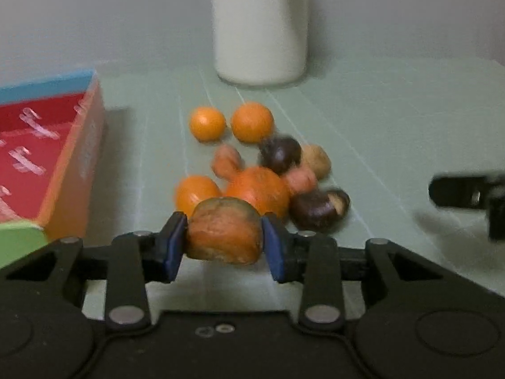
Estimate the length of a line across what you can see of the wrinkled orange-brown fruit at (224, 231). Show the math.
Real size ~ 2.9 cm
Edge pixels: (223, 262), (226, 196)
Size in pixels = sqrt((226 - 223)**2 + (262 - 196)**2) = 66 px
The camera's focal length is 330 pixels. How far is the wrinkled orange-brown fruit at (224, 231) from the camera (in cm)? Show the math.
Depth = focal length * real size / size in pixels = 330 * 2.9 / 66 = 14.5 cm
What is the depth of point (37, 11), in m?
0.470
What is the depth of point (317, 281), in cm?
7.4
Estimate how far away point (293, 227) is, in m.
0.208
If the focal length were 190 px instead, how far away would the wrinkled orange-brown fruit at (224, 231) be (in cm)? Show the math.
Depth = focal length * real size / size in pixels = 190 * 2.9 / 66 = 8.3 cm
